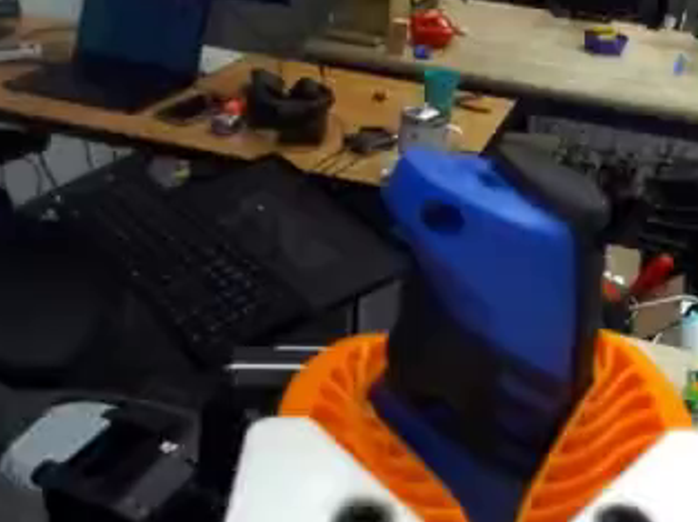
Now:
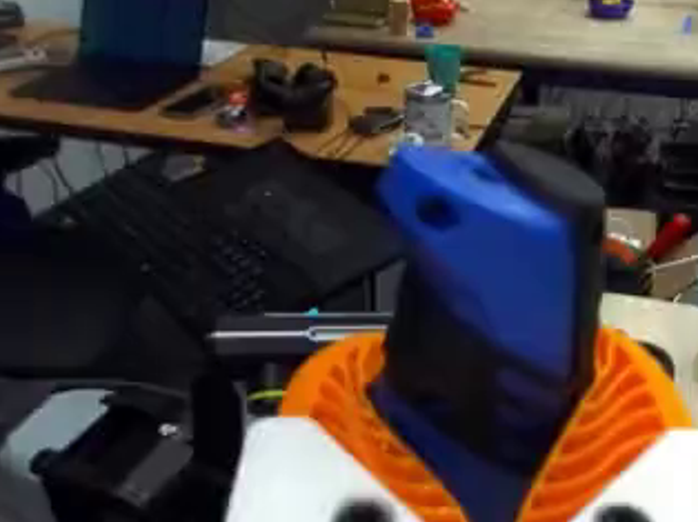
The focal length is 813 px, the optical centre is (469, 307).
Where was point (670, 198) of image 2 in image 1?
[652, 233]
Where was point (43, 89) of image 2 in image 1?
[36, 84]
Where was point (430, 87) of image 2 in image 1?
[425, 111]
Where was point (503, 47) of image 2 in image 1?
[498, 75]
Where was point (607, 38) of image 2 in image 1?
[600, 73]
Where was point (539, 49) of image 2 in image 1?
[533, 79]
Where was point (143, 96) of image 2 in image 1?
[137, 98]
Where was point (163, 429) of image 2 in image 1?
[164, 447]
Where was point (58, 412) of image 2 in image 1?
[60, 424]
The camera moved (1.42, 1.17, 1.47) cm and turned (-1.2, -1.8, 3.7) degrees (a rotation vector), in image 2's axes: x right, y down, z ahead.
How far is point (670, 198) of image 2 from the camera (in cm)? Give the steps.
Same point in image 1: (652, 233)
Lens distortion: small
Corrected for the turn = (652, 233) rotated by (1.2, 1.8, -3.7) degrees = (674, 203)
Parallax in y = 203 − 198 = 5 px, too small to triangulate
Estimated depth ≈ 262.5 cm
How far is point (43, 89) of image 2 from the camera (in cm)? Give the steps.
Same point in image 1: (36, 84)
Lens distortion: small
Corrected for the turn = (36, 84) rotated by (1.2, 1.8, -3.7) degrees = (52, 97)
Parallax in x = 52 − 43 = 9 px, too small to triangulate
Estimated depth ≈ 177.6 cm
